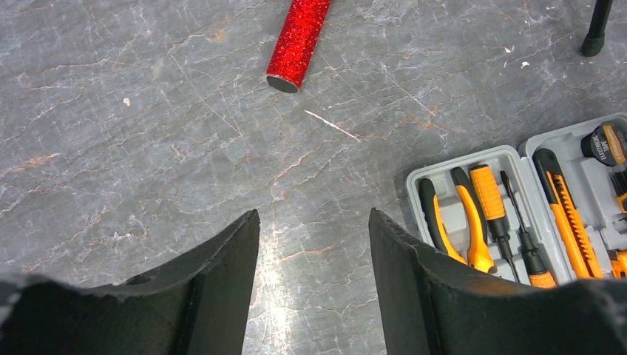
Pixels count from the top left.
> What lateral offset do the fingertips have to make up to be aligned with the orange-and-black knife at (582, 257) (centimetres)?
26 centimetres to the right
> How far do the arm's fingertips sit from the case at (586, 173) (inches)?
13 inches
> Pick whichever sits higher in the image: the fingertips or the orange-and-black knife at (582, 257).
the fingertips
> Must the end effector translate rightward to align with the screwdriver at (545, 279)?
yes
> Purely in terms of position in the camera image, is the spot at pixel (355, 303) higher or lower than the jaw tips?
lower
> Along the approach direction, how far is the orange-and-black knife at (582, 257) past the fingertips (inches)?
2 inches
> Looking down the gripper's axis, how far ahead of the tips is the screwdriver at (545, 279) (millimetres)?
40 millimetres
